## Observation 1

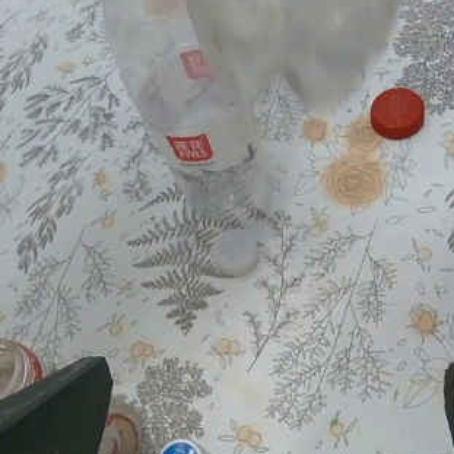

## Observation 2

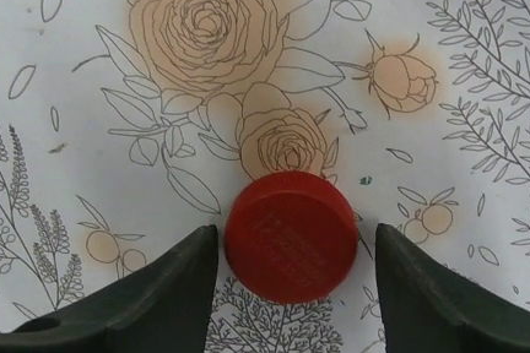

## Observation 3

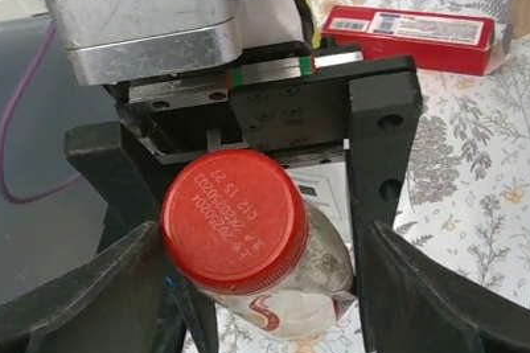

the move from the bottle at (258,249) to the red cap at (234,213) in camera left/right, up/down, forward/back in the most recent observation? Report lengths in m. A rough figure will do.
left 0.01, then up 0.01, then forward 0.01
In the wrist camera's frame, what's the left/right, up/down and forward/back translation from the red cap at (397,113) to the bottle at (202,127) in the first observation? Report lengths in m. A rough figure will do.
left 0.13, then down 0.04, then back 0.10
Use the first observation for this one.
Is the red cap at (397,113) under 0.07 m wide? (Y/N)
Y
